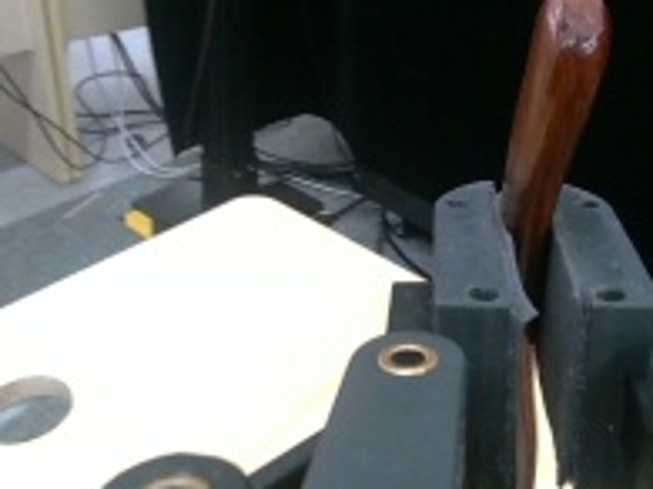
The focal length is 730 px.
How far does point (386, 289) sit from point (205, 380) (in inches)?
5.71

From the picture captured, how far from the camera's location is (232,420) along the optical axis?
43.0 cm

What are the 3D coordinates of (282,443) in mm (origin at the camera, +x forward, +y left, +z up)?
(417, 22, -110)

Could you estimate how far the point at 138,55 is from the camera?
6.121 feet

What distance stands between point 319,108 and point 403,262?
0.413m

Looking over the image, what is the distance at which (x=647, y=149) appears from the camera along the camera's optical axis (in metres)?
1.131

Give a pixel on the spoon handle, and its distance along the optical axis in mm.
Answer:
(550,112), 84 mm

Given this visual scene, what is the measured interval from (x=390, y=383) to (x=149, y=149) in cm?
187.6

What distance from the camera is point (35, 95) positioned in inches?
63.59

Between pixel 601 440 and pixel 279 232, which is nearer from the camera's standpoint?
pixel 601 440

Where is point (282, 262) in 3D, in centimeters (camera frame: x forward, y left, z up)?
(55.2, 3.0, -1.3)

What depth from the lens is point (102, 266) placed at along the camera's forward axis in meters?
0.542

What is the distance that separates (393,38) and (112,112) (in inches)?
36.14

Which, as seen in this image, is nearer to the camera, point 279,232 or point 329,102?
point 279,232

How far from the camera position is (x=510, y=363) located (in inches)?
3.10

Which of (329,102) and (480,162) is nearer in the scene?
(480,162)

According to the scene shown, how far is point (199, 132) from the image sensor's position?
1555mm

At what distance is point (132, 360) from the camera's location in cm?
46.8
